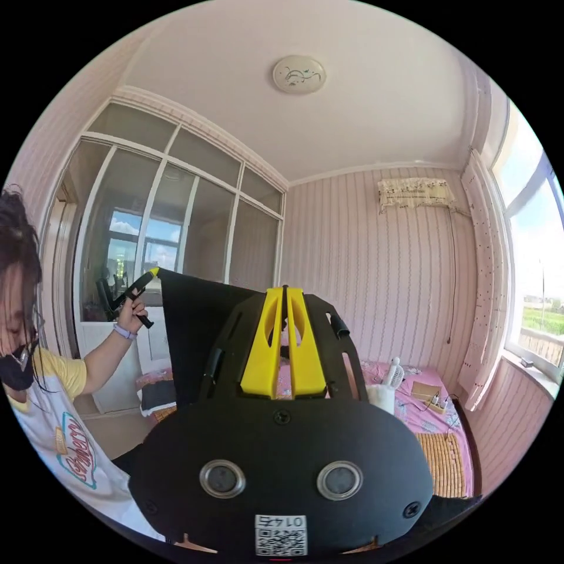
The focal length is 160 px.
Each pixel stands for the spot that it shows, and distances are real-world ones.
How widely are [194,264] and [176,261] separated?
0.18 m

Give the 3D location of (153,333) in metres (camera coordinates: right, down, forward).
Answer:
(-1.057, 0.381, 1.062)

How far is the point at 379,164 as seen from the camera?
1.57 metres

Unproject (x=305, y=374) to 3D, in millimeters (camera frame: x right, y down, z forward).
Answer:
(9, 36, 62)

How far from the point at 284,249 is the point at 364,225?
1157 millimetres

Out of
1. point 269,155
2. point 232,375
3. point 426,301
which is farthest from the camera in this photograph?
point 269,155

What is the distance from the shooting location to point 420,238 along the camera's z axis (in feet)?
4.40

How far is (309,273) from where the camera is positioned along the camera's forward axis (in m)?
2.12

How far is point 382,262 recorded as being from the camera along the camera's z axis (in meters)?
1.59

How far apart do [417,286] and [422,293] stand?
9.3 centimetres

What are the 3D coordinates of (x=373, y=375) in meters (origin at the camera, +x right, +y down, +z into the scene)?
(0.802, 0.776, 1.192)

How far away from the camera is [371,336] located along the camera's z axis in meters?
1.61

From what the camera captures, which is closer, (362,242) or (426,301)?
(426,301)

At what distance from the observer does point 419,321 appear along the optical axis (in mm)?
1326

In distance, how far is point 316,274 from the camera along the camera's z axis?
2.06 metres

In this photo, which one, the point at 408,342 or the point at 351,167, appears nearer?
the point at 408,342

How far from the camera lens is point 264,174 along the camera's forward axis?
1.94 m

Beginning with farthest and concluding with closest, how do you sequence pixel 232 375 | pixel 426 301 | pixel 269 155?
1. pixel 269 155
2. pixel 426 301
3. pixel 232 375

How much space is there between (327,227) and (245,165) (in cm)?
131.7

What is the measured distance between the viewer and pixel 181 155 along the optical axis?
1.10 metres

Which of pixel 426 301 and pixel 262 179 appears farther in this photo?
pixel 262 179

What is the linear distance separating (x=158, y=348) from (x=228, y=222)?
4.675ft

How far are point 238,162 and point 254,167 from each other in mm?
235
